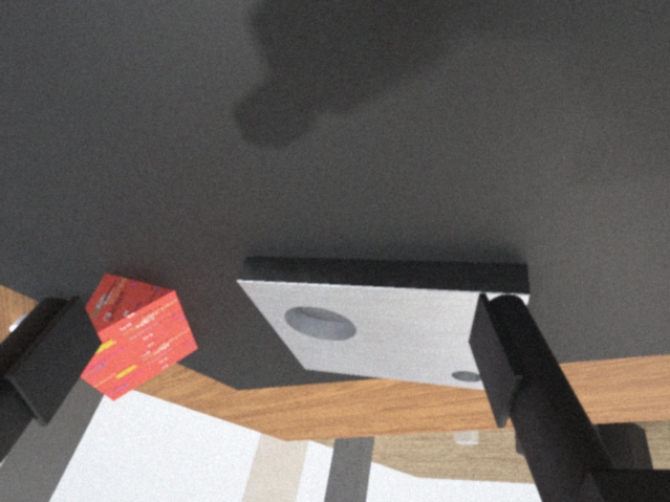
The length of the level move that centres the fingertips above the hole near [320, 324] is 11.3cm.
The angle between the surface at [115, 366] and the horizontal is 51 deg.
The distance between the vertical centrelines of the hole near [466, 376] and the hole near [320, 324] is 9.7cm.
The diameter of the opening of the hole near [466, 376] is 1.8cm.
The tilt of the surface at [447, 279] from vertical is 0 deg.
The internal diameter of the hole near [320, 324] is 4.1cm.
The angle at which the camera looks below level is 34 deg.
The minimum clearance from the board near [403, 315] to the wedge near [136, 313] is 7.2cm.
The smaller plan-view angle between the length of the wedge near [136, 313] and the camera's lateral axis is 82 deg.
